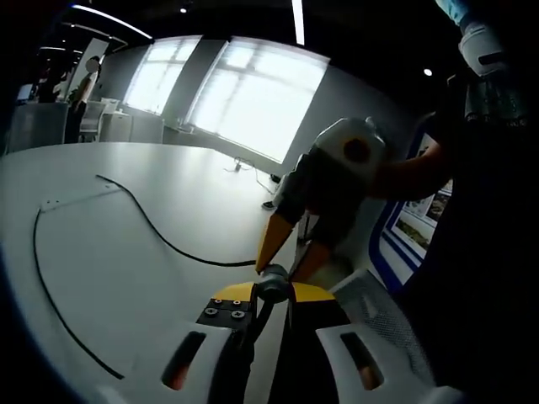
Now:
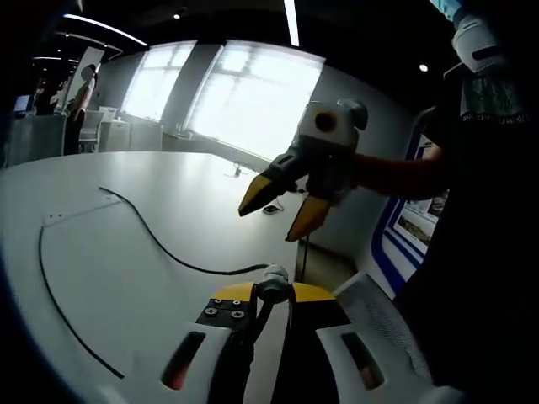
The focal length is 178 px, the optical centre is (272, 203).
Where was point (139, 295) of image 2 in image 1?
[134, 285]
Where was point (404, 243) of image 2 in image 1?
[402, 246]
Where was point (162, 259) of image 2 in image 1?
[160, 249]
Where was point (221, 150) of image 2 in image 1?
[222, 145]
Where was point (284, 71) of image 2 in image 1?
[288, 70]
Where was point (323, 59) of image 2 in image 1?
[328, 59]
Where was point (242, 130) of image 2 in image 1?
[244, 127]
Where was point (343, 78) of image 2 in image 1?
[346, 79]
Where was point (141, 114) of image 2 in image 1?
[142, 107]
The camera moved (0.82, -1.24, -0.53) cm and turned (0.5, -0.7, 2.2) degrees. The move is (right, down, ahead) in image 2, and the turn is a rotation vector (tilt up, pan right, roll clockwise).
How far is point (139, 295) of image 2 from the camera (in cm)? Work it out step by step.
In image 1: (134, 285)
Lens distortion: too large to triangulate
Depth: about 21.1 cm
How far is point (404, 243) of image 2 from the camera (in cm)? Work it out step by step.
In image 1: (402, 246)
Lens distortion: too large to triangulate
Depth: about 135.4 cm
